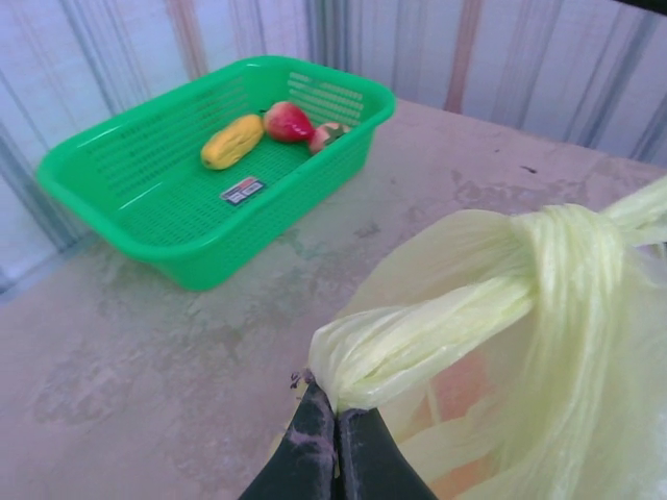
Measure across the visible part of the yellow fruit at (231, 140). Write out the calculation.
Real span ≈ 4.4 cm
Edges: (223, 129), (243, 156)
Span in the image = √((243 − 223)² + (156 − 129)²) = 34 px
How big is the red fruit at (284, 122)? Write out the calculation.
Real span ≈ 6.4 cm
Edges: (270, 108), (302, 140)
Span in the image = √((302 − 270)² + (140 − 108)²) = 45 px
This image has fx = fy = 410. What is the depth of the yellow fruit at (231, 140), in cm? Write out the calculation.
Distance from the camera = focal length × real span / span in the image = 410 × 4.4 / 34 = 53.1 cm
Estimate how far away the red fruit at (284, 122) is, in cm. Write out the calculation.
Distance from the camera = focal length × real span / span in the image = 410 × 6.4 / 45 = 58.3 cm
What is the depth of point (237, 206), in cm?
50.9
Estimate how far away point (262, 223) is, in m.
0.41
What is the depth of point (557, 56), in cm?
58.8
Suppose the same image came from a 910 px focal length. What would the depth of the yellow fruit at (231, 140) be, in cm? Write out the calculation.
Distance from the camera = focal length × real span / span in the image = 910 × 4.4 / 34 = 117.8 cm
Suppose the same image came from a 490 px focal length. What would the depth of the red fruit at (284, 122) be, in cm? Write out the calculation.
Distance from the camera = focal length × real span / span in the image = 490 × 6.4 / 45 = 69.7 cm
